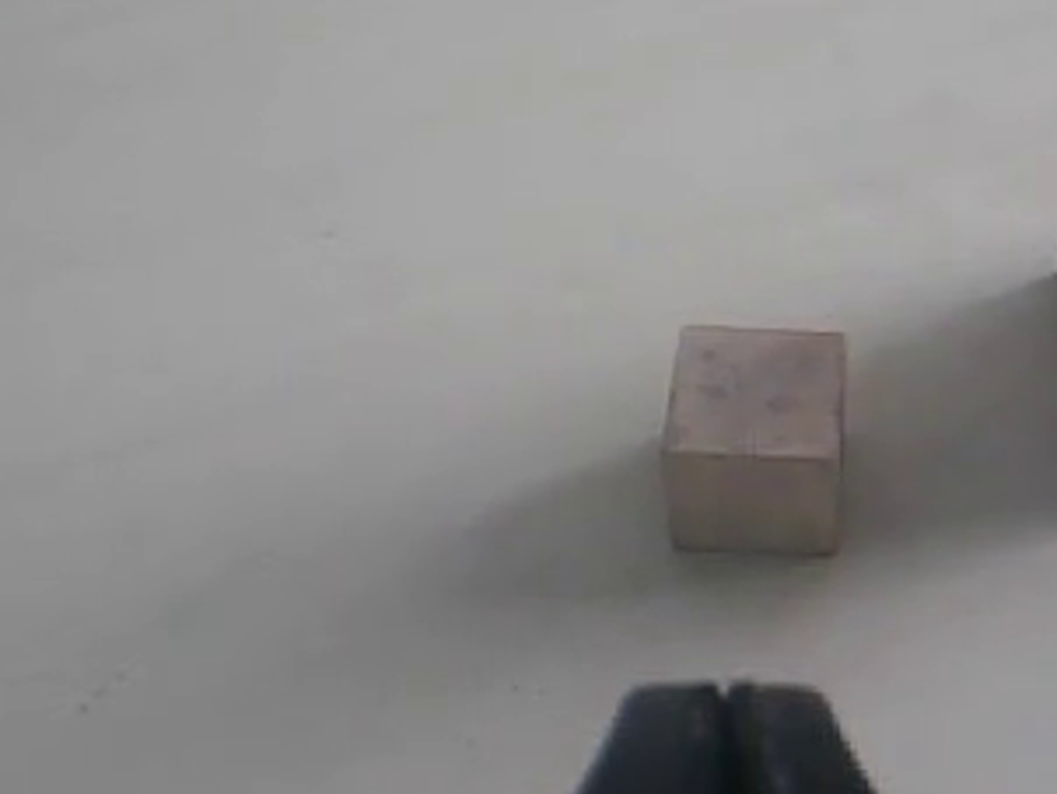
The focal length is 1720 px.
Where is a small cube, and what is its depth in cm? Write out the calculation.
Location: (754, 407)
Opposite edges: (748, 550), (758, 329)
Apparent size = √((758 − 748)² + (550 − 329)²) = 221 px
Real size ≈ 5.3 cm
Depth = focal length × real size / apparent size = 1720 × 5.3 / 221 = 41.2 cm
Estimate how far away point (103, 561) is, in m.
0.42
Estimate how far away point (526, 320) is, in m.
0.47
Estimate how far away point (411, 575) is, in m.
0.41
